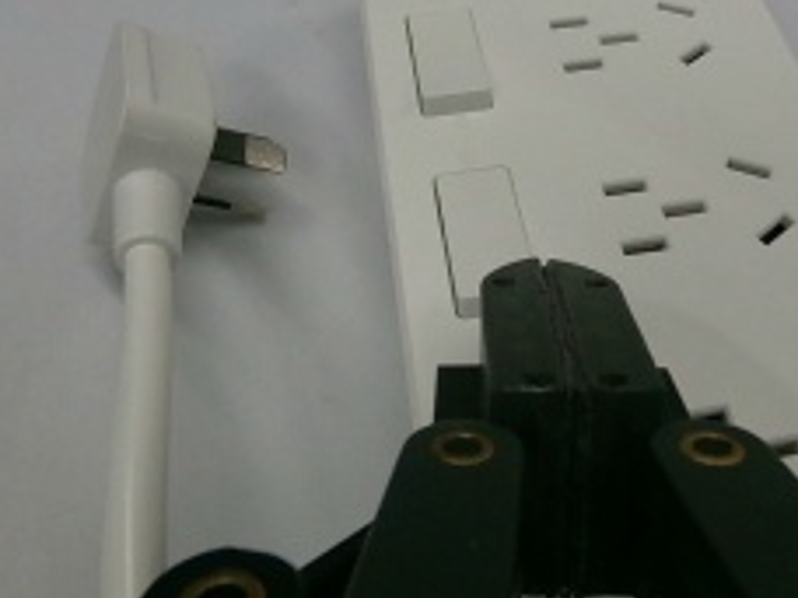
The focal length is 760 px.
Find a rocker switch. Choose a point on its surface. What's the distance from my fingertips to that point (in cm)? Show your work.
Where the fingertips would meet: pixel (538, 320), depth ~ 11.2 cm
Rocker switch: pixel (481, 239), depth ~ 12.9 cm
Ahead = object depth - fingertip depth = 12.9 - 11.2 = 1.7 cm
Right of the fingertips ~ -0.8 cm
Down from the fingertips ~ -1.3 cm
Distance = sqrt(ahead**2 + right**2 + down**2) = sqrt(1.7**2 + (-0.8)**2 + (-1.3)**2) = 2.3 cm
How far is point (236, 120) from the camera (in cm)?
17.8
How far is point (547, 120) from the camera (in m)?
0.144
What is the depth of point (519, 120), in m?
0.144
